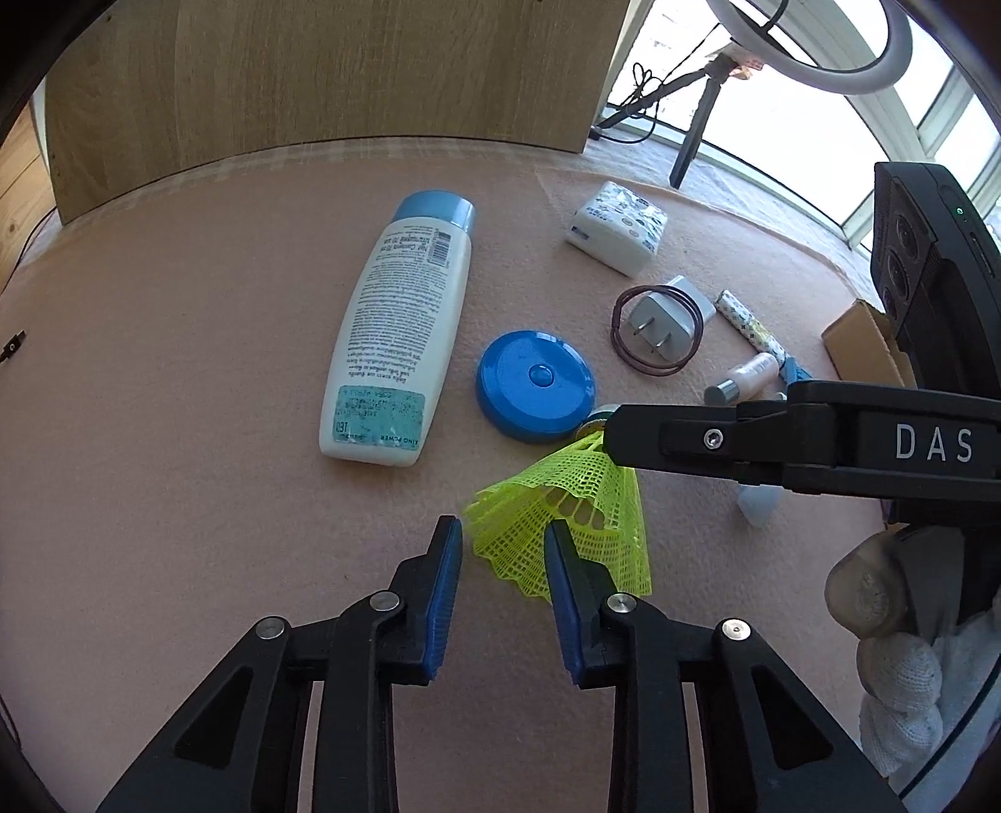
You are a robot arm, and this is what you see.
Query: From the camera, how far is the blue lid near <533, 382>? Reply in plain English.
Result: The blue lid near <533, 382> has a depth from the camera of 0.151m.
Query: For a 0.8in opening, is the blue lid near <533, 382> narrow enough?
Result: no
